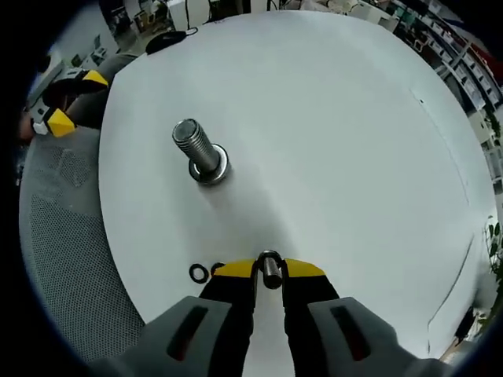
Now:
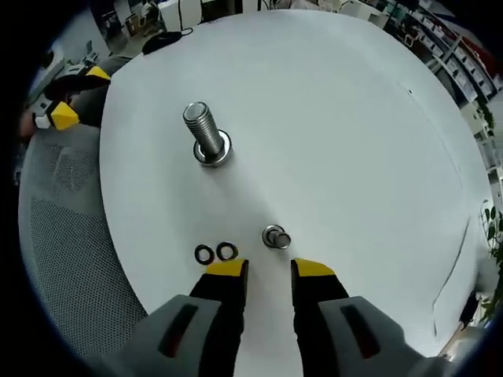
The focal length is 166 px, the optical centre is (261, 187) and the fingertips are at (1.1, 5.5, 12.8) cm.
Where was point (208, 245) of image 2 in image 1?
[203, 264]
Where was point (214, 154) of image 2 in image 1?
[210, 171]
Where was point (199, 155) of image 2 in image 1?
[194, 172]
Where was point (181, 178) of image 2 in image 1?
[178, 194]
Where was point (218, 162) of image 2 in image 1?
[215, 180]
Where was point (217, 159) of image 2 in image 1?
[214, 176]
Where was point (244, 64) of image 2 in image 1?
[248, 68]
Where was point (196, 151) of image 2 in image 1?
[191, 169]
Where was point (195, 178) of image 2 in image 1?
[191, 196]
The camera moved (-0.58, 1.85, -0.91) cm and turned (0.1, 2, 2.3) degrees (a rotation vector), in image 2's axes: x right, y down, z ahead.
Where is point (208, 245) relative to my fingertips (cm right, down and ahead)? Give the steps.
In image 1: (203, 264)
Lens distortion: too large to triangulate
Depth by eye ~ 13.9 cm
Right of the camera ~ -4.8 cm
Down from the camera ~ 5.3 cm
From the fingertips = (right, down, depth) - fingertips = (-4.8, 5.3, 13.9) - (1.1, 5.5, 12.8) = (-5.9, -0.2, 1.1) cm
Between the fingers? no
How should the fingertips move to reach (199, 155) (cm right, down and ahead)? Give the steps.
In image 1: (194, 172)
Lens distortion: small
Corrected for the turn = (194, 172) rotated by (-0.1, -2, -2.3) degrees = (187, 175)
Disparity in y = 175 - 155 = 20 px
Pixels from centre = 175 - 187 = -12 px
Depth = (focal length * move down - pixels from centre * move ahead) / disparity = (166 * 1.85 - (-12) * (-0.91)) / 20 = (307.1 - 10.92) / 20 = 296.18 / 20 = 14.8 cm
Right of the camera ~ -6.0 cm
Down from the camera ~ -3.1 cm
From the fingertips = (right, down, depth) - fingertips = (-6.0, -3.1, 14.8) - (1.1, 5.5, 12.8) = (-7.1, -8.6, 2.0) cm
Between the fingers? no
